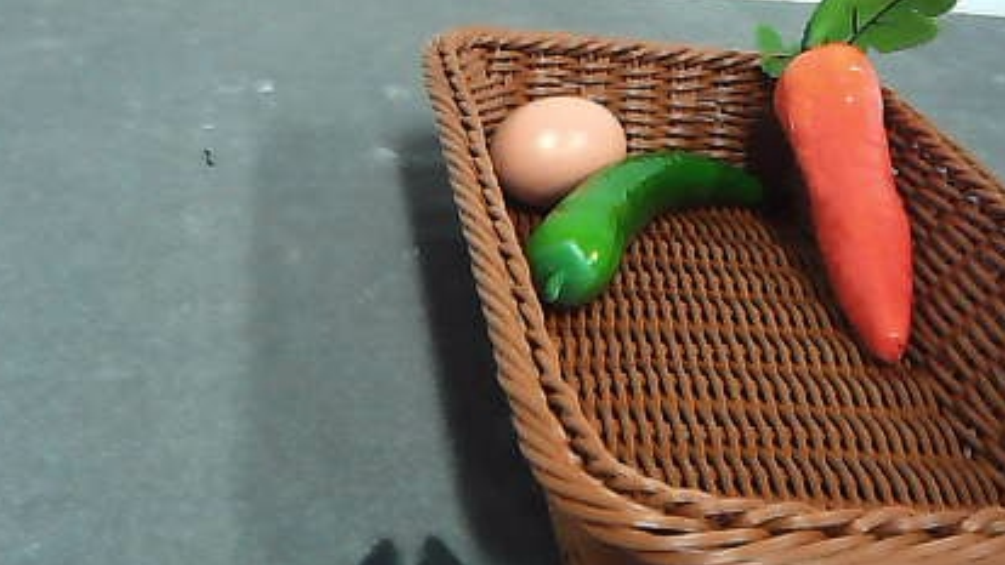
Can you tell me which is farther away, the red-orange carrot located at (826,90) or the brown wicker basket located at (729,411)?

the red-orange carrot

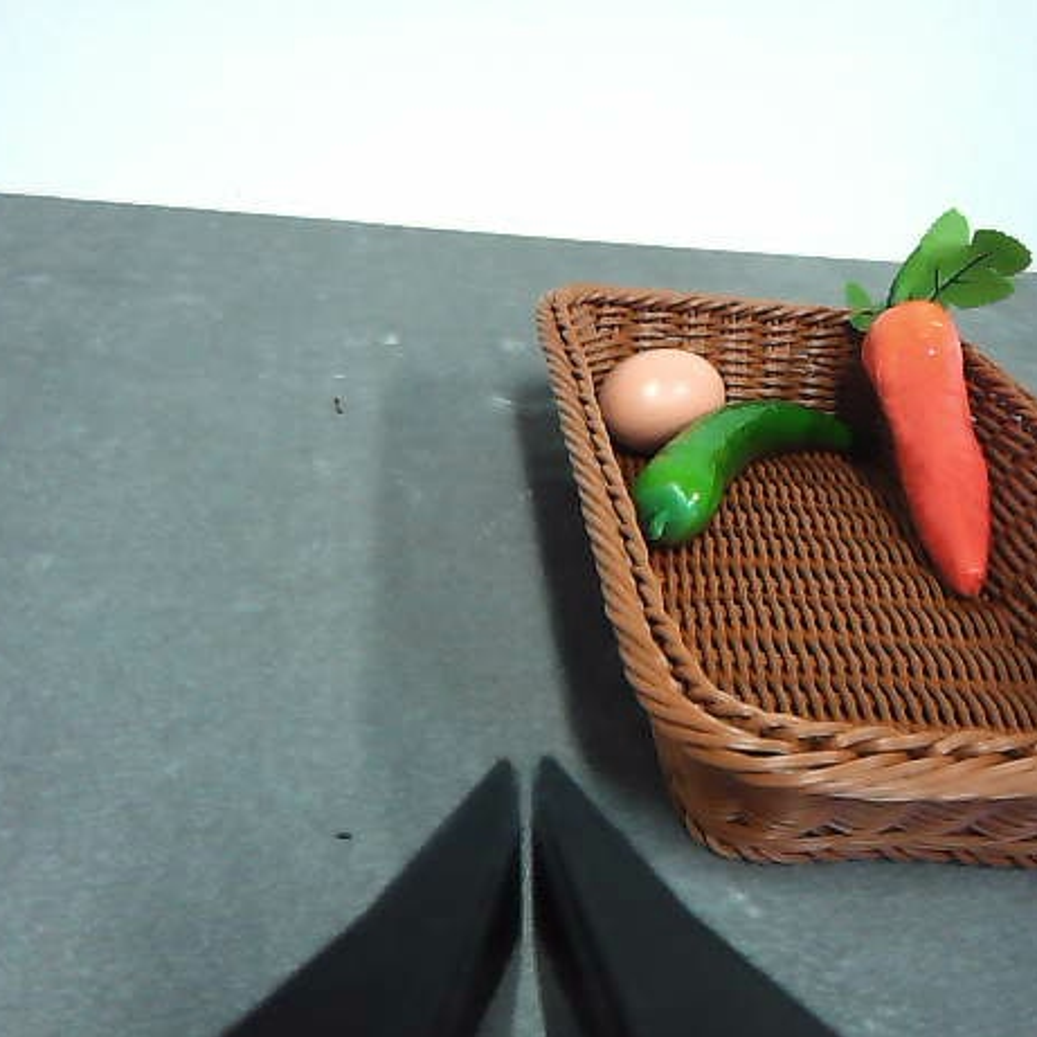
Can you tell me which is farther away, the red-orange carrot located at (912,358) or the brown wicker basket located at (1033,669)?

the red-orange carrot

